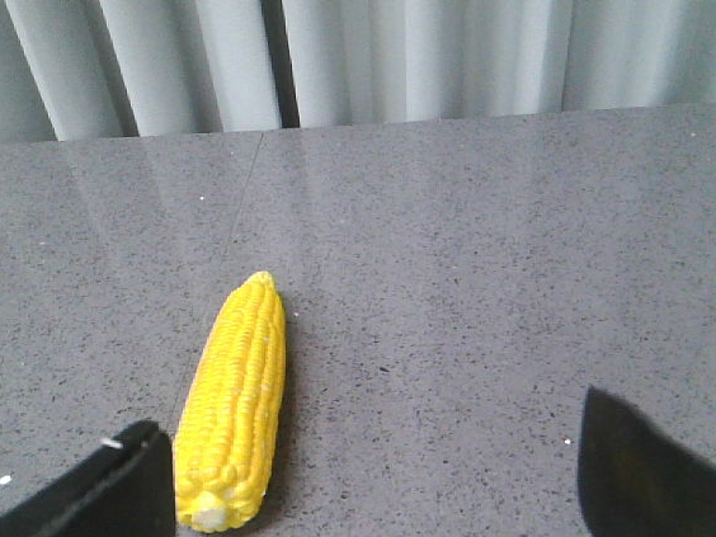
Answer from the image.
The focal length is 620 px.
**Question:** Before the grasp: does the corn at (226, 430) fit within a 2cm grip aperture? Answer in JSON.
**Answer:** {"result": false}

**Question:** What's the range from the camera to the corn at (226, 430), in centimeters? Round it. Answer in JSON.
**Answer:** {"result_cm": 29}

